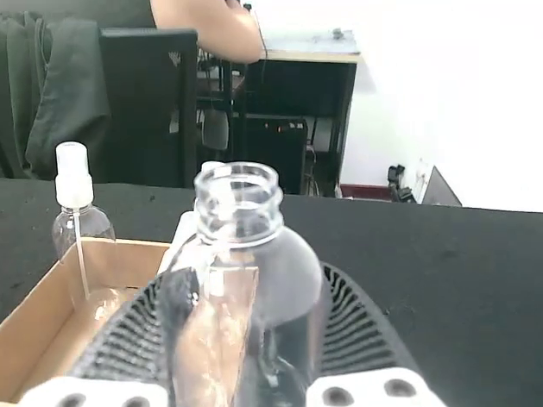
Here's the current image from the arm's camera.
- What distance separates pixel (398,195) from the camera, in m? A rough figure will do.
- Somewhere near 1.60 meters.
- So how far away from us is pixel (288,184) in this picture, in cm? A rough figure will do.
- Approximately 167 centimeters.
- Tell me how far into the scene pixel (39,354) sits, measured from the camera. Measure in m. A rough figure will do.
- I'd say 0.28 meters.
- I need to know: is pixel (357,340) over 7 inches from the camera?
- No
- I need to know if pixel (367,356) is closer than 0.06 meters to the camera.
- No
